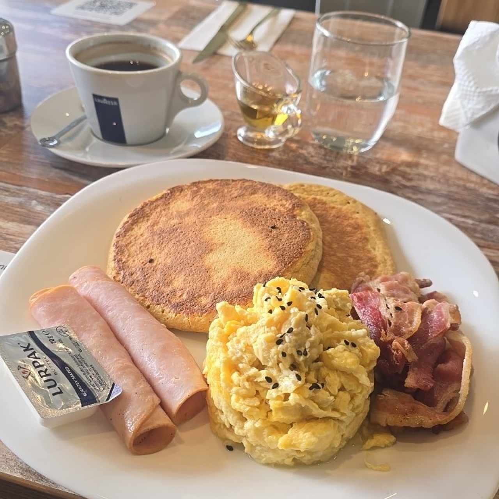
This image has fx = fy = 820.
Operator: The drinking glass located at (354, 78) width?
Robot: approximately 2.8 in
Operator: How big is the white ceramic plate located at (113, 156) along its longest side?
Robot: approximately 5.6 in
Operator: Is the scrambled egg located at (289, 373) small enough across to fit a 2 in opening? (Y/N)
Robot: N
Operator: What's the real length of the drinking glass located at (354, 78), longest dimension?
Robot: approximately 4.3 in
